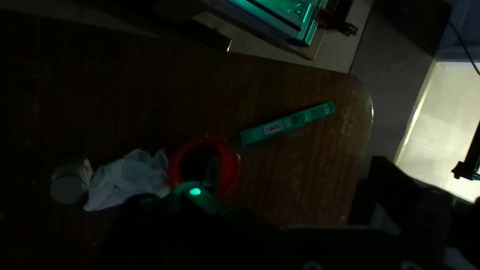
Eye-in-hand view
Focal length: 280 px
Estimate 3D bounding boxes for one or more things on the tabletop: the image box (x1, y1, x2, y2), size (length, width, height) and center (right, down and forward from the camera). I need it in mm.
- small jar: [50, 156, 94, 204], [50, 50, 105], [-264, 62, 443] mm
- red bowl: [168, 137, 241, 197], [145, 118, 41], [-72, 56, 566] mm
- green rectangular box: [240, 101, 335, 146], [254, 32, 16], [116, -31, 641] mm

